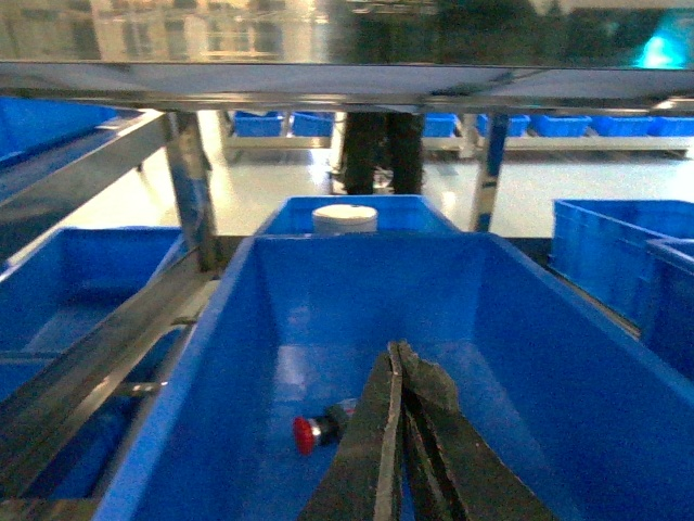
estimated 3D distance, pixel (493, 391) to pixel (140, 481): 17.6 inches
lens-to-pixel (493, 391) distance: 22.0 inches
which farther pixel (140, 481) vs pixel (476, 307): pixel (476, 307)
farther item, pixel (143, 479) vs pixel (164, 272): pixel (164, 272)
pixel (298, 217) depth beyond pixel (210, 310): 24.4 inches
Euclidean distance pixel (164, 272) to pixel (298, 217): 12.5 inches
